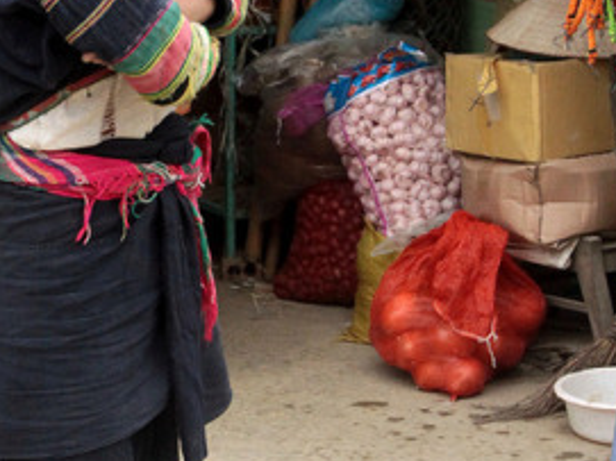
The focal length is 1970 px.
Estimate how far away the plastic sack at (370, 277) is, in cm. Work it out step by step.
Edges: (382, 234), (348, 341)
Real span ≈ 34.1 cm
Span in pixels = √((382 − 348)² + (341 − 234)²) = 112 px
Distance = focal length × real span ÷ span in pixels = 1970 × 34.1 ÷ 112 = 599.8 cm
